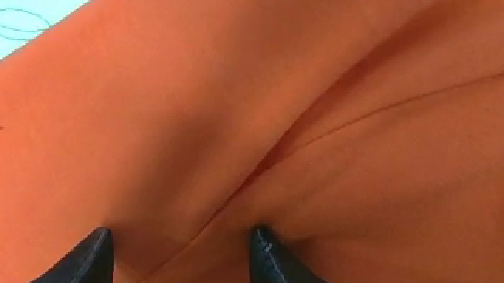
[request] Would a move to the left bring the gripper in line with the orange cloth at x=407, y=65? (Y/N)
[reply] N
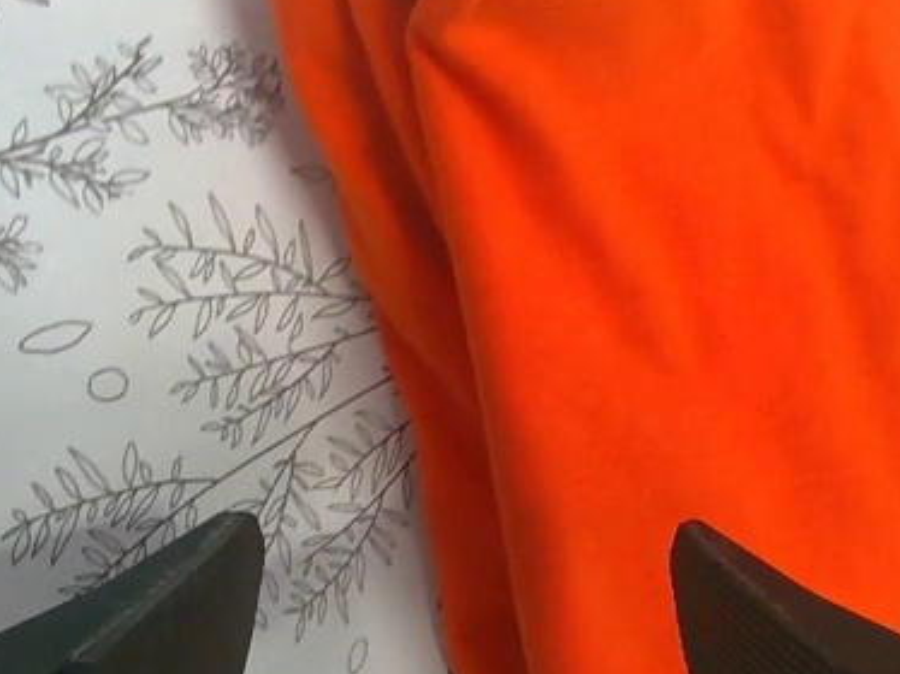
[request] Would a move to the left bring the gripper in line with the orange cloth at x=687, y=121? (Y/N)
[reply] N
